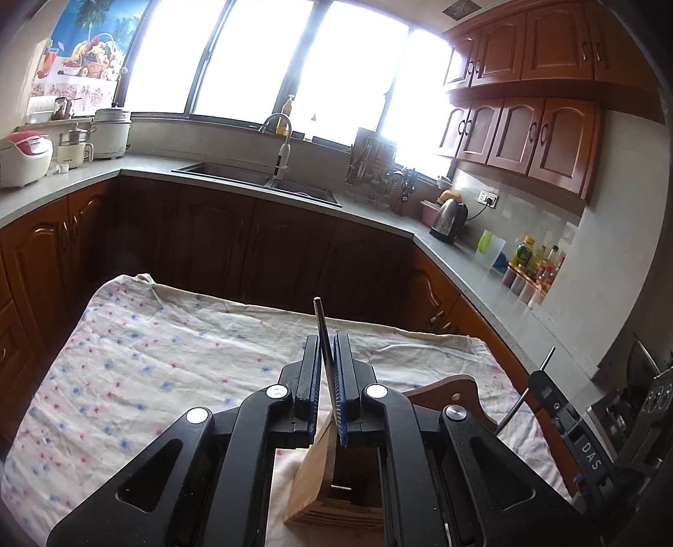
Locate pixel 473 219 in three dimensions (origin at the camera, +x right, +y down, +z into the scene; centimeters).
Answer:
(96.8, -36.9, 144.8)

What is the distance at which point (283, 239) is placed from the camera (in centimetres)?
112.2

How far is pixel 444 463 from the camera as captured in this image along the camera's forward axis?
54mm

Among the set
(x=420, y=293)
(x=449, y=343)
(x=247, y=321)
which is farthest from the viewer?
(x=420, y=293)

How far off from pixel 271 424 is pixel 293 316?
352 mm

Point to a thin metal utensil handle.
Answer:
(322, 333)

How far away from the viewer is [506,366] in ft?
1.679

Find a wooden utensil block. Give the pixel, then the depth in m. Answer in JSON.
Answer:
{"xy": [320, 476], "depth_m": 0.115}

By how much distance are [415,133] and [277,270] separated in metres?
1.402

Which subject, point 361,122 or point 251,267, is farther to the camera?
point 361,122

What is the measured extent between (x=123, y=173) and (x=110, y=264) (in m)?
0.467

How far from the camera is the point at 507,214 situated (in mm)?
1176

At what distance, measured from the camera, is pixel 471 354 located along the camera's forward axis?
1.552 ft

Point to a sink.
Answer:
(261,181)

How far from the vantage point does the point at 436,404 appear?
0.476 feet

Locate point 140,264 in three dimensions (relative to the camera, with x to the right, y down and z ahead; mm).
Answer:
(-934, -62, 1087)

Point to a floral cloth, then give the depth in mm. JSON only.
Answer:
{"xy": [147, 362], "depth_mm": 263}

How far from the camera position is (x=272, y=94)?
1.419 m

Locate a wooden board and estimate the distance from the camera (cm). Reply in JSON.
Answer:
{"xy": [454, 396], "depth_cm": 14.3}

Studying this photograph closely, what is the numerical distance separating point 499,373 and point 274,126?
5.284ft

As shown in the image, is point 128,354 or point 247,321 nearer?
point 128,354

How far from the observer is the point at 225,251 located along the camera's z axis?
1.121m
